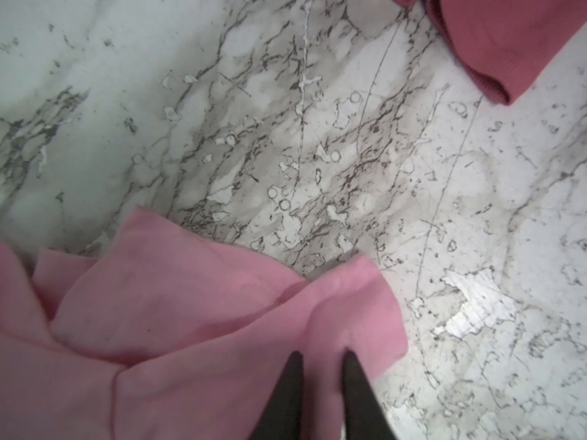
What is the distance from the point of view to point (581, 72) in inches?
4.12

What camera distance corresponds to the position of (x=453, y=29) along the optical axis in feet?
0.351

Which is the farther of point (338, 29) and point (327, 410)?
point (338, 29)

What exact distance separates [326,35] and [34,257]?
177mm

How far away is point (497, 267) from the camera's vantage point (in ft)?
0.344

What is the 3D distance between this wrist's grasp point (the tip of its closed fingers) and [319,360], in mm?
6

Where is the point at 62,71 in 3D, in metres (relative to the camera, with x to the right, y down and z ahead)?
(-0.115, -0.070, 0.141)

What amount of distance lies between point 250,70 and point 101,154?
8.4 cm

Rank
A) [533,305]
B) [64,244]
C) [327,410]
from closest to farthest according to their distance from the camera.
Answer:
[327,410]
[533,305]
[64,244]

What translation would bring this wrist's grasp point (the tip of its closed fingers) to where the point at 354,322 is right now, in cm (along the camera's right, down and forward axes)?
(1.4, -1.5, 0.2)

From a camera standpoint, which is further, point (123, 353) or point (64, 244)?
point (64, 244)

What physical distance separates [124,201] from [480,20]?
18.6cm

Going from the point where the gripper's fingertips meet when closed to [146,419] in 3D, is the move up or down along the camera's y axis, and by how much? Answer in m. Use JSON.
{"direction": "down", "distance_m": 0.018}

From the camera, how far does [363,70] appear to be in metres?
0.119

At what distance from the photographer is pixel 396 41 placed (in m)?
0.118

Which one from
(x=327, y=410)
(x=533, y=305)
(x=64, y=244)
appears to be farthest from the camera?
(x=64, y=244)

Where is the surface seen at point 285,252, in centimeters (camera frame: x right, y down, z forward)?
(-0.3, 1.5, 11.9)

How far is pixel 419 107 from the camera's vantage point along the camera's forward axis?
0.114 meters

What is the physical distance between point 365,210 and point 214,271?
73 millimetres

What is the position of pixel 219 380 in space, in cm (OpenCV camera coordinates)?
(-2.8, 5.9, 10.0)

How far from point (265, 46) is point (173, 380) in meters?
0.146

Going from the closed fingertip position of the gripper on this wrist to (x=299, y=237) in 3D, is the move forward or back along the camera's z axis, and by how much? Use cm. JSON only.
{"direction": "forward", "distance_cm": 2.6}

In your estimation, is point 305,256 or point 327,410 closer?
point 327,410

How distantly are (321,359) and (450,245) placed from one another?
7.6cm

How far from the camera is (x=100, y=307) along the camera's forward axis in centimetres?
10.5

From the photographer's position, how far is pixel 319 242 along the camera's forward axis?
117 mm

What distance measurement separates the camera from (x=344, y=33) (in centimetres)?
12.2
